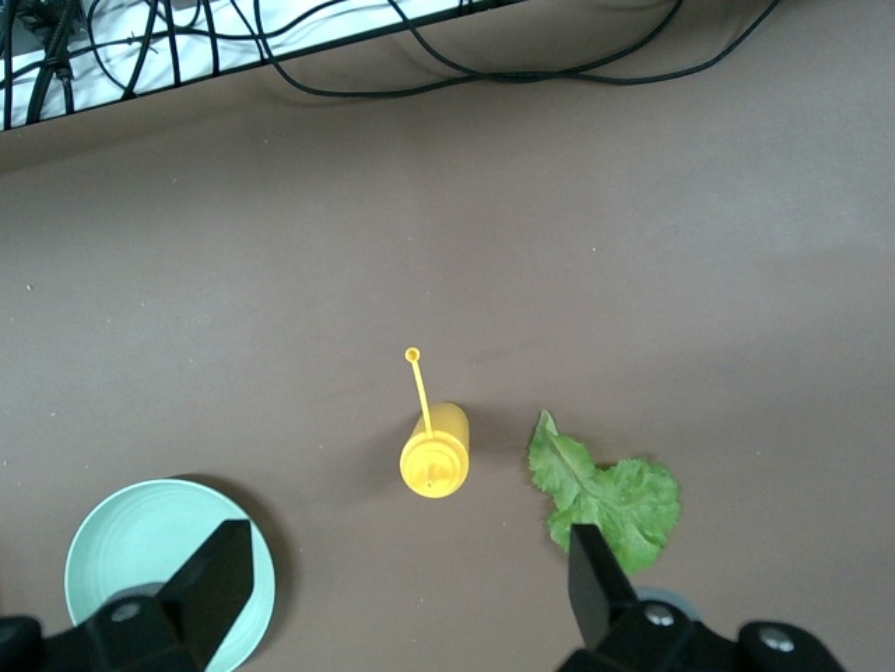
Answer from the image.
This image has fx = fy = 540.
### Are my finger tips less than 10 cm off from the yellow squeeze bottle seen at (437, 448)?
no

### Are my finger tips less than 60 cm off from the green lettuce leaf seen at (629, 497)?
yes

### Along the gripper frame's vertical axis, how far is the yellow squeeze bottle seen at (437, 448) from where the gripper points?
down 3.7 cm

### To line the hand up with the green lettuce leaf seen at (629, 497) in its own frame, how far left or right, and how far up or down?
right 17.8 cm; down 12.4 cm

